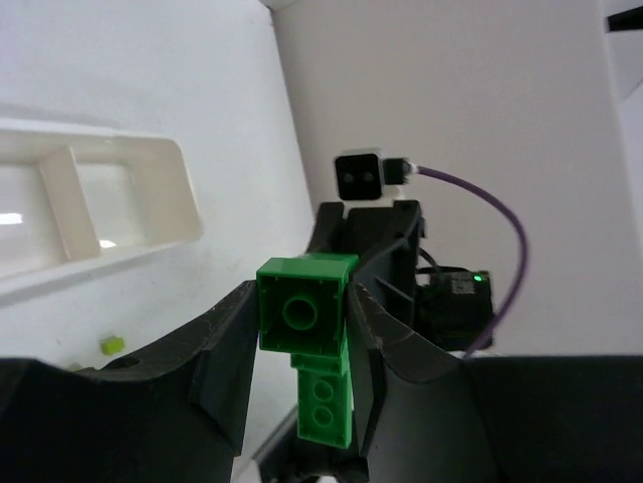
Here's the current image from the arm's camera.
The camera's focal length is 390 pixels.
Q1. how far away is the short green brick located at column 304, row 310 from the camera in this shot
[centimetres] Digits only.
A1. 15.7

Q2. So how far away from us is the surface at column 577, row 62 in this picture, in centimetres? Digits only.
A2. 64.4

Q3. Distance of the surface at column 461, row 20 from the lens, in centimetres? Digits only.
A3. 68.8

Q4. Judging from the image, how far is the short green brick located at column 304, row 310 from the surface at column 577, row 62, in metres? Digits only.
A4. 0.728

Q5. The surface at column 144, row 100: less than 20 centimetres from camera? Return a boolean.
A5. false

